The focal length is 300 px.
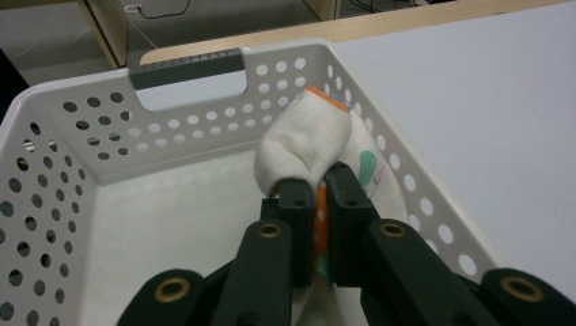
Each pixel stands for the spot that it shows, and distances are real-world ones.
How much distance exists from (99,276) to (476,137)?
1.032 ft

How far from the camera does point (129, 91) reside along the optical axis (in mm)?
200

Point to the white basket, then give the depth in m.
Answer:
[60,136], 0.202 m

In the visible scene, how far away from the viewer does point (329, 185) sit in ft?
0.301

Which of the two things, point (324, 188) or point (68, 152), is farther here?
point (68, 152)

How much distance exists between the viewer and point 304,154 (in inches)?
4.01

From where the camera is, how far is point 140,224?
21.2cm

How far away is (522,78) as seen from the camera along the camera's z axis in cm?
32.0

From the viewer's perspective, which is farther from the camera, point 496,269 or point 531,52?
point 531,52

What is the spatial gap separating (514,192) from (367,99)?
15.0cm

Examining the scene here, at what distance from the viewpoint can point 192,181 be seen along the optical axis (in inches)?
9.30

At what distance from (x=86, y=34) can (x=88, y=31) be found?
33mm

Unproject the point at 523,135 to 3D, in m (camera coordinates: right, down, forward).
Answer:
(0.214, -0.025, 0.264)

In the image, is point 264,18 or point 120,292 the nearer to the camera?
point 120,292

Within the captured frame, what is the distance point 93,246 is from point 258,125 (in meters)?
0.151

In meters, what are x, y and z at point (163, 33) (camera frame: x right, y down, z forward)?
(-0.749, -0.789, 1.785)

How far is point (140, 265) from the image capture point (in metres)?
0.193

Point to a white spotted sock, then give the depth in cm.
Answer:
(309, 144), 10.4 cm

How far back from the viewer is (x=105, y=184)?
23.6 centimetres
